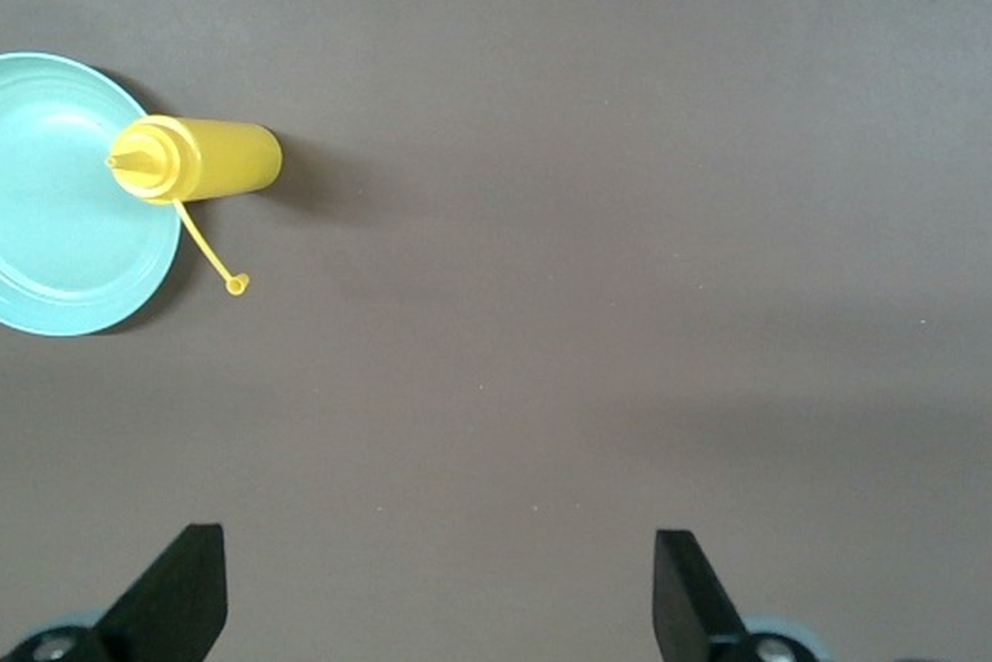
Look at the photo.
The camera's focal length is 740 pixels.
fingertips → the thin yellow strap (m) = 0.31
